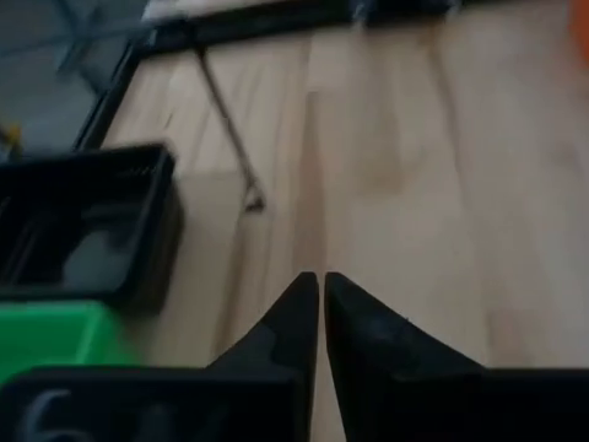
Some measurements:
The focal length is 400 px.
pixel x=417, y=48 distance from viewpoint (cm): 44.6
farther from camera (pixel x=65, y=294 vs pixel x=246, y=263): pixel x=246, y=263
z offset pixel x=431, y=241 from pixel x=405, y=360 (cm): 24.6
farther target (pixel x=538, y=192, pixel x=341, y=57): pixel x=341, y=57
pixel x=341, y=57 to pixel x=417, y=48 straight line (cm): 8.5
distance pixel x=65, y=294 to pixel x=431, y=241 (cm): 24.9
